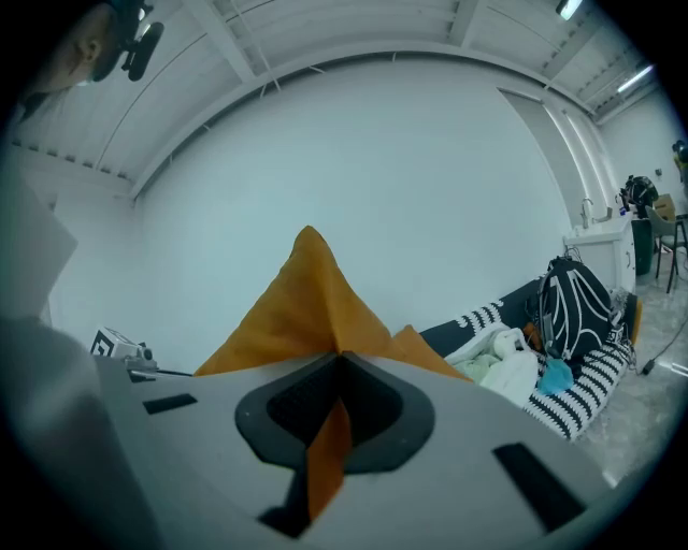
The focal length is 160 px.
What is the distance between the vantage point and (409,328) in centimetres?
73.9

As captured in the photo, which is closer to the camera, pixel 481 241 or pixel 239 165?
pixel 481 241

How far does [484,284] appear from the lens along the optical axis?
2.383 feet

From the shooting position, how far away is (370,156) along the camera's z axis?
0.799 metres

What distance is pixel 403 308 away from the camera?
77.7cm

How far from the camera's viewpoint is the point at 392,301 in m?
0.784

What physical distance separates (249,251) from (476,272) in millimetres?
1276

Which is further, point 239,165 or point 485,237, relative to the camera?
point 239,165

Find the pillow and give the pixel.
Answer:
(305,305)

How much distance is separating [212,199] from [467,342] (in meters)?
1.787

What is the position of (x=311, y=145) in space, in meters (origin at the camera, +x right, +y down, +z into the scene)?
(-0.207, -0.784, 0.837)

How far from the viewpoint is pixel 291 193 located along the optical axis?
33.19 inches

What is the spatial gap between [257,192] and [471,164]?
1.326 m

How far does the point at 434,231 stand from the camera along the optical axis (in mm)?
761

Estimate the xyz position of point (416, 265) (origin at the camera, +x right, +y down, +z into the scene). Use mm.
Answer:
(359, -35, 772)

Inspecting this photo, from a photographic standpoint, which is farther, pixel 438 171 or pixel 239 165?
pixel 239 165

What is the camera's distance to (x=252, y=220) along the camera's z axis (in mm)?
867

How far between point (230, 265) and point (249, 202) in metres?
0.409
